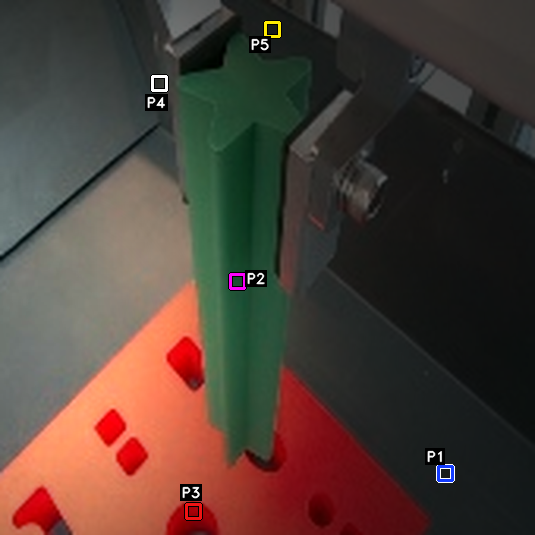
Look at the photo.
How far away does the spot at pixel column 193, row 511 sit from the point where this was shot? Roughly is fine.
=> 33 cm
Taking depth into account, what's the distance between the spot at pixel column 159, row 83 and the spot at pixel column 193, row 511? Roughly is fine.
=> 37 cm
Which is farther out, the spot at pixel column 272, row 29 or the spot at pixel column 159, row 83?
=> the spot at pixel column 159, row 83
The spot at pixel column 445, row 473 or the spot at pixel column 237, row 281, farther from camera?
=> the spot at pixel column 445, row 473
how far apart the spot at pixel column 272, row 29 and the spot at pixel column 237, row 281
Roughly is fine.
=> 28 cm
